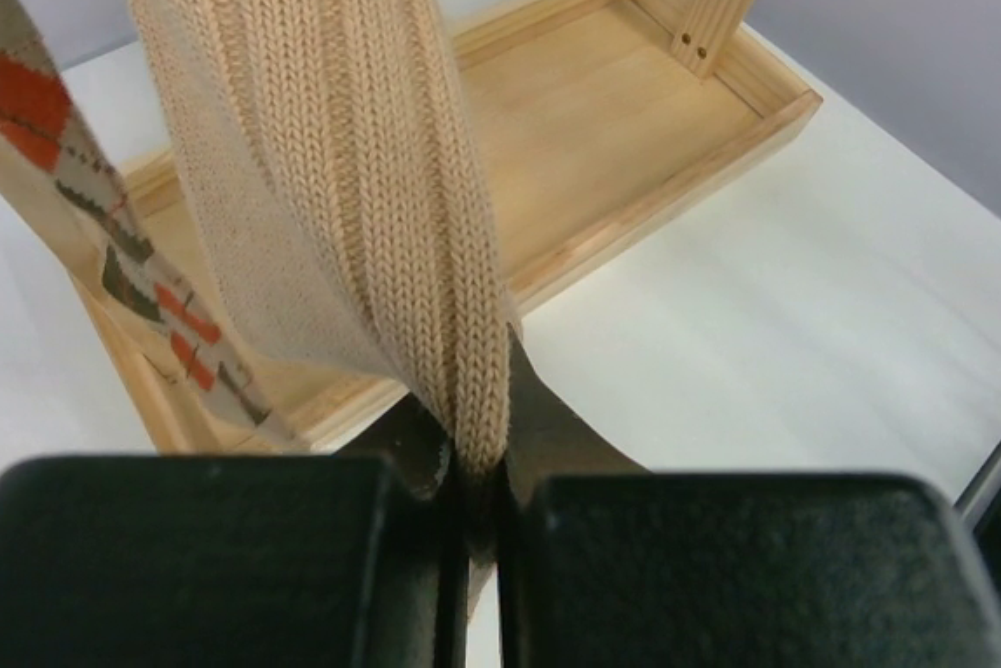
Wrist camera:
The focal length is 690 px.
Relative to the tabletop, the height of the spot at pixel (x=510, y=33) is 2.5cm.
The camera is 45.3cm above the tabletop.
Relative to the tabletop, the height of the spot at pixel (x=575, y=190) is 0.0cm.
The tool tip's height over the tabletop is 31.6cm.
